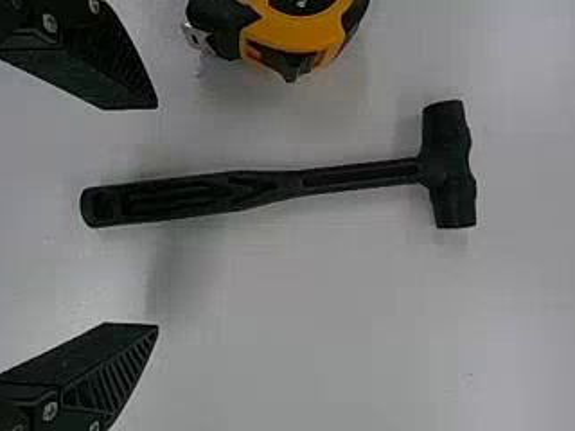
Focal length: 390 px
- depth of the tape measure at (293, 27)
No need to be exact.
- ~17 centimetres
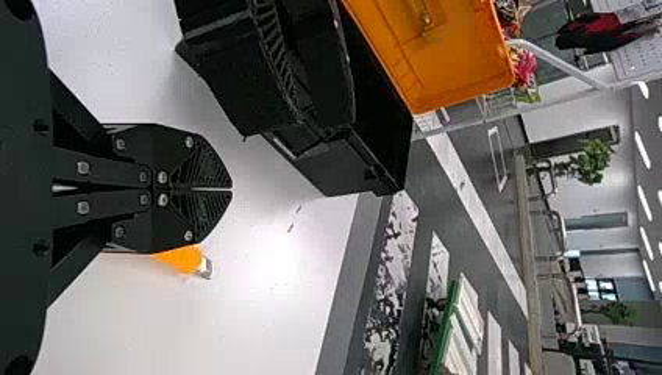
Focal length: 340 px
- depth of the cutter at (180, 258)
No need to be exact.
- ~36 centimetres
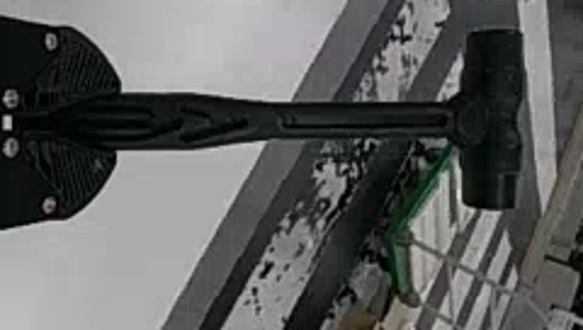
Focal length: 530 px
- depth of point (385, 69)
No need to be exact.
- ~234 centimetres
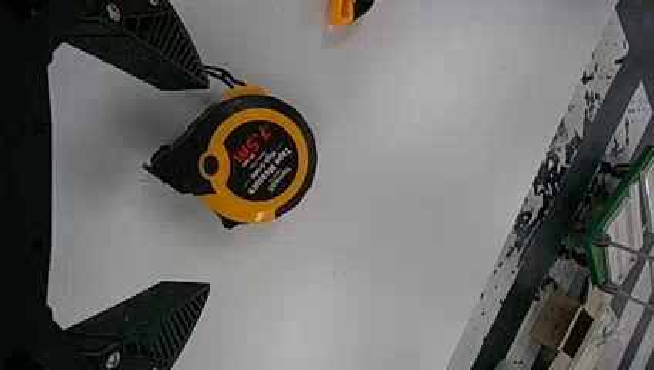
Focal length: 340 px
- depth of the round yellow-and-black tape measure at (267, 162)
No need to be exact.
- ~19 centimetres
